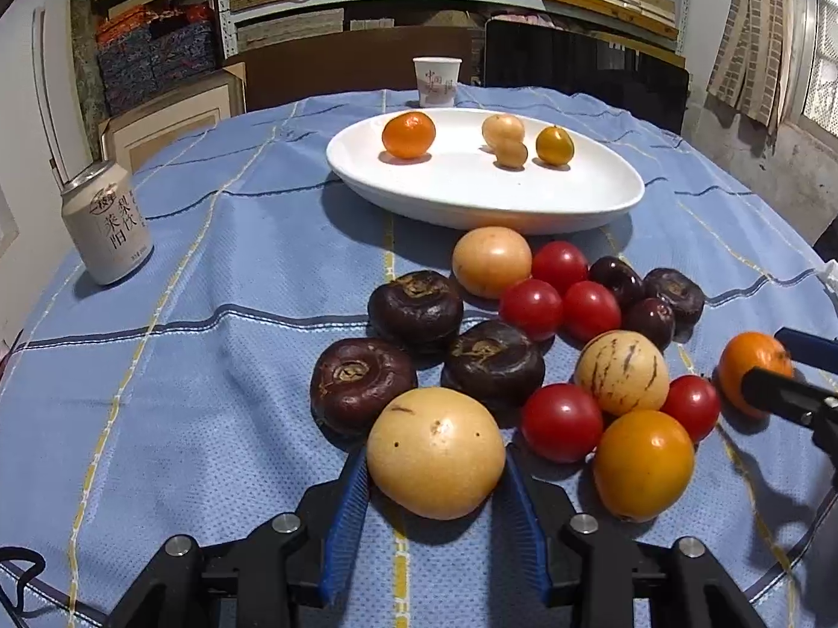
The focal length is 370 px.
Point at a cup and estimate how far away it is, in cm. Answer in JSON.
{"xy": [437, 75], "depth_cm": 42.0}
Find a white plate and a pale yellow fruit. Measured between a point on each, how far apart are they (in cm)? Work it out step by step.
White plate: at (457, 186), depth ≈ 26.1 cm
Pale yellow fruit: at (434, 450), depth ≈ 10.1 cm
Difference in the image plane ≈ 16.0 cm
Depth difference = 26.1 − 10.1 = 16.0 cm
Distance = √(difference in the image plane² + depth difference²) = √(16.0² + 16.0²) = 22.6 cm
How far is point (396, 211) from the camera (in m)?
0.21
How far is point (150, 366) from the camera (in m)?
0.16
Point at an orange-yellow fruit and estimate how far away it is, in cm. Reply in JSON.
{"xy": [644, 453], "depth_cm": 10.1}
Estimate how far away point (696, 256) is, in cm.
23.1
